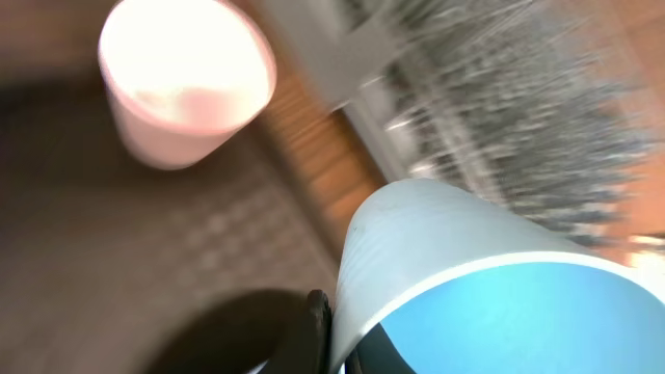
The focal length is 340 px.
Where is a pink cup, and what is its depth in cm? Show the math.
Position in the image: (151, 45)
Endpoints: (106, 84), (274, 84)
Size in pixels = 274 - 106 = 168 px
True size ≈ 7.8 cm
Depth = focal length * true size / size in pixels = 340 * 7.8 / 168 = 15.8 cm
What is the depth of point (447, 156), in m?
0.25
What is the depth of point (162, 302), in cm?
20.4
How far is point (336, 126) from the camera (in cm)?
31.8
